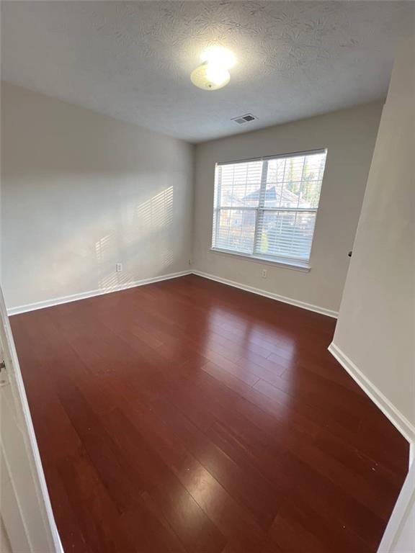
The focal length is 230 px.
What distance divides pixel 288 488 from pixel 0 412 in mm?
1308

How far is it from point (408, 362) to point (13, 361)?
2.39 metres

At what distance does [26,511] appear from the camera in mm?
402

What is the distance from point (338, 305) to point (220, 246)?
2.14 m

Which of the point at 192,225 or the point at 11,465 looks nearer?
the point at 11,465

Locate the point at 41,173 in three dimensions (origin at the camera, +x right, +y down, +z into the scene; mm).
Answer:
(-1905, -1178, 2611)

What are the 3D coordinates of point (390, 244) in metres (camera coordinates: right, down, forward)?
(1.30, -0.23, 1.61)

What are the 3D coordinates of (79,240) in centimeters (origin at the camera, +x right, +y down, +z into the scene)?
(-171, -49, 304)

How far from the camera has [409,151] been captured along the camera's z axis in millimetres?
1503

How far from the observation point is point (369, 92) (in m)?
2.19

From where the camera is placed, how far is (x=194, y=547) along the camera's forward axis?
35.5 inches

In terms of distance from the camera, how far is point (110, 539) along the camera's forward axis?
0.92 metres

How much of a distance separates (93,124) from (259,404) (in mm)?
3577

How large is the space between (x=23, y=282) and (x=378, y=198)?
3694 mm

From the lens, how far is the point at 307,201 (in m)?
3.01

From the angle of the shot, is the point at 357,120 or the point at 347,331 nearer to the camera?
the point at 347,331

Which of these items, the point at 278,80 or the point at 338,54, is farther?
the point at 278,80

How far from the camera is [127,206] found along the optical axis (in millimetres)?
3426

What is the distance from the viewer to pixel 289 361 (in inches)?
81.4

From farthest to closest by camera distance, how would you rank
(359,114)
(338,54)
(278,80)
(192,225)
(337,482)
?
(192,225) > (359,114) > (278,80) > (338,54) > (337,482)

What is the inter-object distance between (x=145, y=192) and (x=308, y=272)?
8.90ft

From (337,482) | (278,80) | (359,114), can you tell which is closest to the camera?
(337,482)

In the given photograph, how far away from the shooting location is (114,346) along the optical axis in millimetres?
2150
